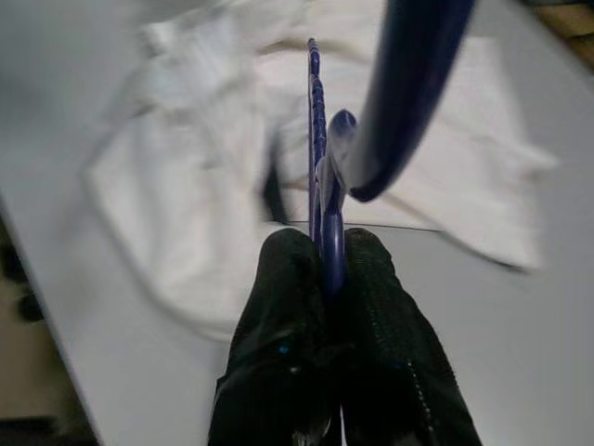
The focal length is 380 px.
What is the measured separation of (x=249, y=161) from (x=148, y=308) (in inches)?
4.31

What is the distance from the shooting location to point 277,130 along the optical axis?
262mm

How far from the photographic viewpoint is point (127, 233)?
199 millimetres

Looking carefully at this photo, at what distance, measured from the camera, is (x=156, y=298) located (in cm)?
18.9

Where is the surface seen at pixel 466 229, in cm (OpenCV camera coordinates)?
(12.2, 0.7, 26.6)

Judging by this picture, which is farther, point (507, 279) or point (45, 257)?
point (507, 279)

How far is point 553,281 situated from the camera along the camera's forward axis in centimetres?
27.8

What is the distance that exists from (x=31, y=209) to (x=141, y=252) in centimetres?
5.9

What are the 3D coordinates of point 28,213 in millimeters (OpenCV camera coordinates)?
(-137, -3, 190)

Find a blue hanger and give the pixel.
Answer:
[316, 139]

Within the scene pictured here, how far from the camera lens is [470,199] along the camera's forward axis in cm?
28.1

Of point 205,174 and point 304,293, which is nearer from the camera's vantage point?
point 304,293

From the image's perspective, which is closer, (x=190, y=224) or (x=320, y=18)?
(x=190, y=224)

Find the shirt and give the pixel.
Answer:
[185,177]

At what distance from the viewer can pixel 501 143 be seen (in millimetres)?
324

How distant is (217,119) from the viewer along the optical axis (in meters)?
0.25

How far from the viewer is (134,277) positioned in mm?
190

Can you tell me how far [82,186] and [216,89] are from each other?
0.374 ft

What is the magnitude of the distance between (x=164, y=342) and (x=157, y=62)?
0.627ft
